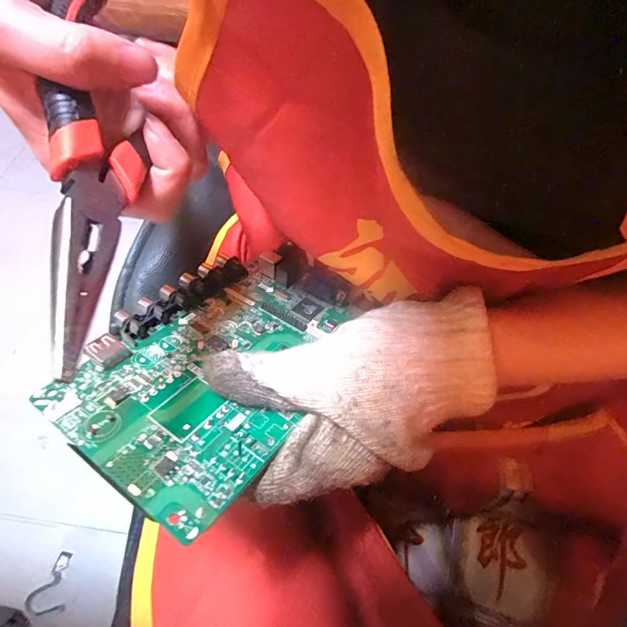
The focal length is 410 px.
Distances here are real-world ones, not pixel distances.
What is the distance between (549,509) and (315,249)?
0.717 feet

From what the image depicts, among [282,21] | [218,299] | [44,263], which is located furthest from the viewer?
[44,263]

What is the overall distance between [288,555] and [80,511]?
0.730 meters

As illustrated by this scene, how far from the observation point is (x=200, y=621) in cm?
20.4

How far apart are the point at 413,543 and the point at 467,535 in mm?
34

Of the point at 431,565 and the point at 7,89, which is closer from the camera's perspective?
the point at 7,89

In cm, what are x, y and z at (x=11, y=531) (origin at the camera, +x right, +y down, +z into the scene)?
(-53.5, 38.6, 72.5)

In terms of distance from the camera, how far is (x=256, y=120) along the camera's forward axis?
0.478 feet

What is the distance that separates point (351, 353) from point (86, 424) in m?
0.112

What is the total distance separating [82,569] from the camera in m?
0.706

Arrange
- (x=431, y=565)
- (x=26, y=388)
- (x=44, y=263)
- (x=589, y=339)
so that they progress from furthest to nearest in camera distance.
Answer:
(x=44, y=263)
(x=26, y=388)
(x=431, y=565)
(x=589, y=339)

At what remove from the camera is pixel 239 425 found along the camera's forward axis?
173 mm

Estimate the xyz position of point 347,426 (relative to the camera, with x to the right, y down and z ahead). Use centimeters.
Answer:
(1.3, 4.4, 16.0)

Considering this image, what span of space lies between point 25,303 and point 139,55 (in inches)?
43.16

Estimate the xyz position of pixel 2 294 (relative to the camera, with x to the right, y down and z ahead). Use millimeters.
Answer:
(-791, -48, 1041)

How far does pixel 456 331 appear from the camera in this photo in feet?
0.561

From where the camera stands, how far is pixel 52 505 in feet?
2.513

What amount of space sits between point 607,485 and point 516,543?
0.070 metres

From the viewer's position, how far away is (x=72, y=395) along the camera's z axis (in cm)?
17.4

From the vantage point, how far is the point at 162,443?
0.535 feet

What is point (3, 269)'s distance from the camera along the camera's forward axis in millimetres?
1075

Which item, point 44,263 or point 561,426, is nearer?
point 561,426

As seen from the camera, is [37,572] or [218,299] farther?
[37,572]
